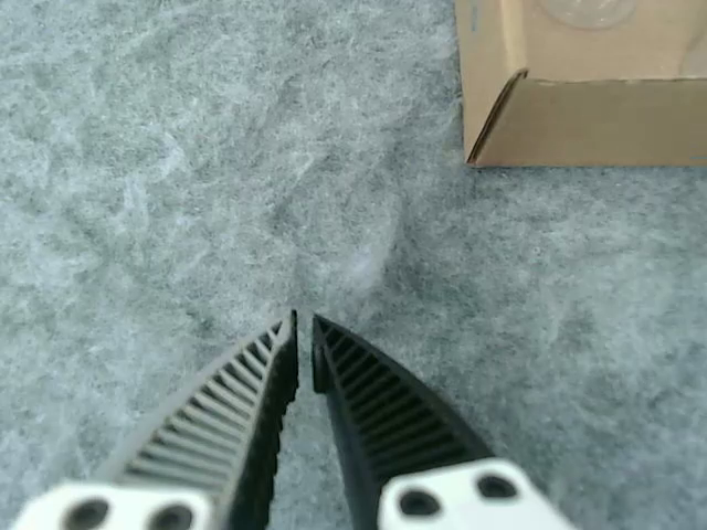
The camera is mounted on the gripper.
Give the 3D distance separating the surface at (70,202) and the surface at (502,255).
a: 255 millimeters
b: 139 millimeters
-> b: 139 millimeters
Estimate how far the surface at (443,211) lies from the surface at (488,91) in the physical scene.
a: 76 millimeters
b: 38 millimeters
c: 10 millimeters
d: 19 millimeters
-> b: 38 millimeters
What depth does the camera see the surface at (502,255) at?
a: 151 millimeters
b: 45 millimeters
c: 82 millimeters
d: 25 millimeters
-> a: 151 millimeters
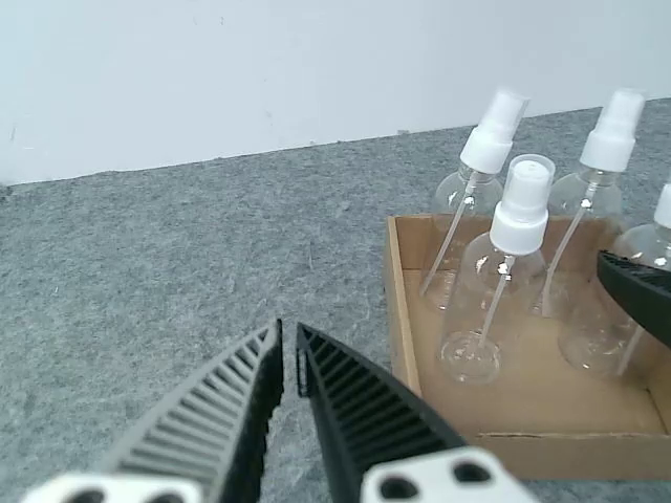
Give the 3D distance separating the surface at (92,381) and the surface at (542,193).
a: 319 millimeters
b: 174 millimeters
c: 95 millimeters
d: 586 millimeters
-> a: 319 millimeters
Estimate how far the surface at (491,147) lies from the surface at (666,111) in the physical scene.
a: 590 millimeters
b: 401 millimeters
-> b: 401 millimeters
What depth does the camera see the surface at (542,193) at?
a: 367 millimeters
b: 233 millimeters
-> b: 233 millimeters
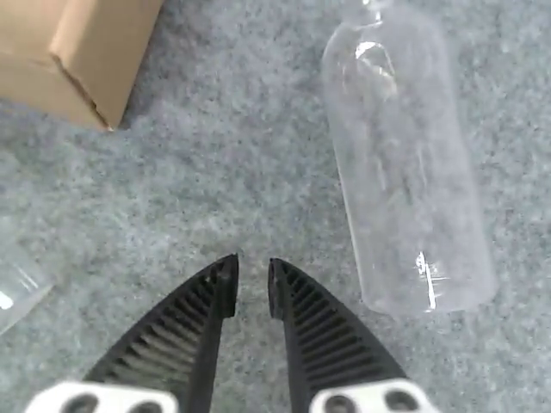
Give the 3D distance separating the surface at (341,274) and the surface at (179,274).
a: 60 millimeters
b: 121 millimeters
-> a: 60 millimeters
Estimate how far the surface at (260,136) lies from the surface at (379,371) in the physical scene.
a: 92 millimeters
b: 13 millimeters
c: 26 millimeters
d: 49 millimeters
-> a: 92 millimeters
What depth does the camera see the surface at (468,77) at?
a: 165 millimeters
b: 53 millimeters
c: 93 millimeters
-> a: 165 millimeters
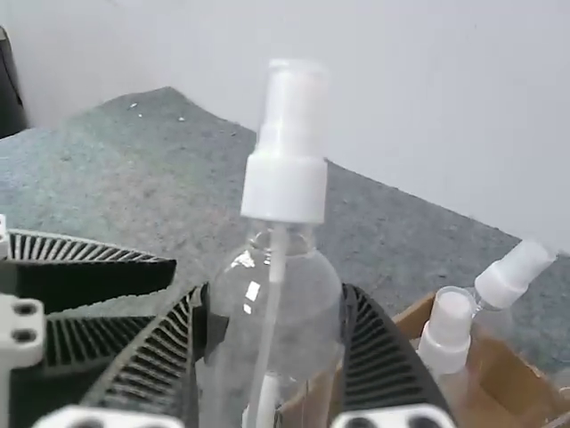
Give the 3D distance separating the surface at (473,20) and the surface at (386,137).
a: 431 millimeters
b: 251 millimeters
c: 146 millimeters
d: 741 millimeters
-> c: 146 millimeters
Estimate how far the surface at (319,380) lies from the surface at (77,178) in the physical scene.
a: 1107 millimeters
b: 723 millimeters
c: 472 millimeters
-> c: 472 millimeters
What depth does the camera see the surface at (242,404) at?
a: 120 millimeters
b: 175 millimeters
c: 82 millimeters
d: 56 millimeters
-> a: 120 millimeters
